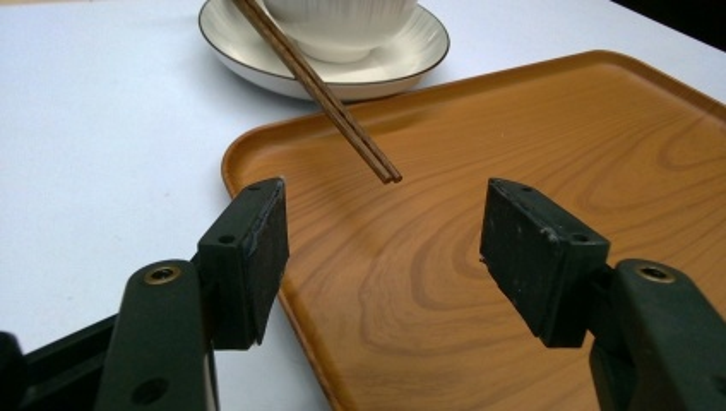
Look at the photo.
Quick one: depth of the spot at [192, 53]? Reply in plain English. 27.6 cm or so.
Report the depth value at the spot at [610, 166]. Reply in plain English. The spot at [610, 166] sits about 24.3 cm away.
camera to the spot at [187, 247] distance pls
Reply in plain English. Somewhere near 16.7 cm.
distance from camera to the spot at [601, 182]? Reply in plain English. Estimated at 23.1 cm.
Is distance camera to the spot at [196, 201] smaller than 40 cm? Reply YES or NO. YES.
